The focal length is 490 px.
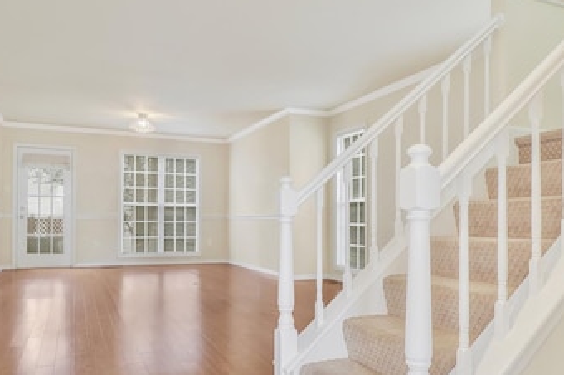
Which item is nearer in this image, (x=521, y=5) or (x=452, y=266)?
(x=452, y=266)

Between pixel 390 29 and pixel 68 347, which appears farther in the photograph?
pixel 390 29

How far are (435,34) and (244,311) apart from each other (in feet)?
9.58

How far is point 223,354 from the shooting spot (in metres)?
2.99

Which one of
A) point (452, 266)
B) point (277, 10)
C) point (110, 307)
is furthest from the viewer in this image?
point (110, 307)

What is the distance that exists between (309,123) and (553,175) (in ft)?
15.7

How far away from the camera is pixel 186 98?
251 inches

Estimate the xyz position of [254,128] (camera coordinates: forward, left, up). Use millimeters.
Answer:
(7944, 407, 914)

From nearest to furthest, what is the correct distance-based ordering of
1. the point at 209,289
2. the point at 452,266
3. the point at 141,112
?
the point at 452,266 → the point at 209,289 → the point at 141,112

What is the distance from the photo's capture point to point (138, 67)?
519 cm

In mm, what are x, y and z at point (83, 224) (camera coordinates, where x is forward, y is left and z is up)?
(8291, 3221, -642)

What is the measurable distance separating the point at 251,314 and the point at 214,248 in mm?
4909

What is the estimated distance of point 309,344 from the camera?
2.22 meters

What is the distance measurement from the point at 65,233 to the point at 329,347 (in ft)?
23.0

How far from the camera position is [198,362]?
2822 millimetres

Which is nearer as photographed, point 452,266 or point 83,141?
point 452,266

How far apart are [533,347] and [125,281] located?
591 centimetres

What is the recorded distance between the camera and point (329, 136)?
6912mm

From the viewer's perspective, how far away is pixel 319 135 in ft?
22.6

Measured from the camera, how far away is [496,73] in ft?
9.39

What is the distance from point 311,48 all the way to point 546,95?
2.20 metres

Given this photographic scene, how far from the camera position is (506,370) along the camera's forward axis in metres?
1.31

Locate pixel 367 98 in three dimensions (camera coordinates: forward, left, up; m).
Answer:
(6.05, -1.07, 1.08)
